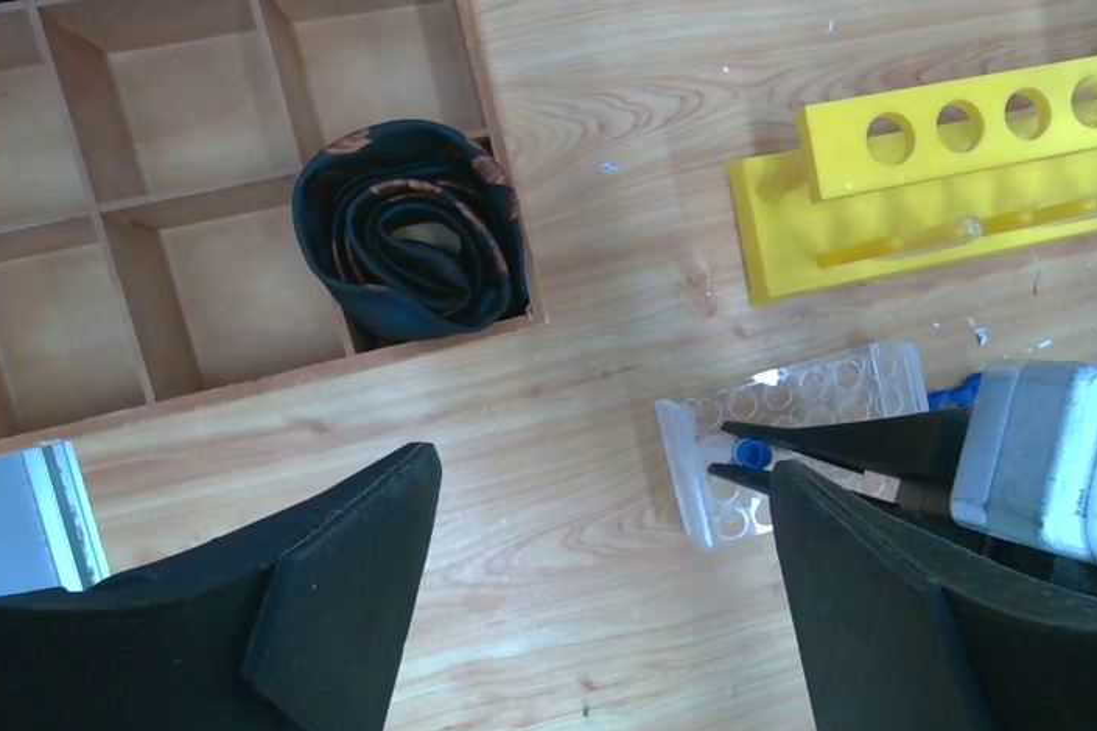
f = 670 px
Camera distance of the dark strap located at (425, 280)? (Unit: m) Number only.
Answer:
0.297
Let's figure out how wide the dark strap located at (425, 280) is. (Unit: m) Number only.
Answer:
0.086
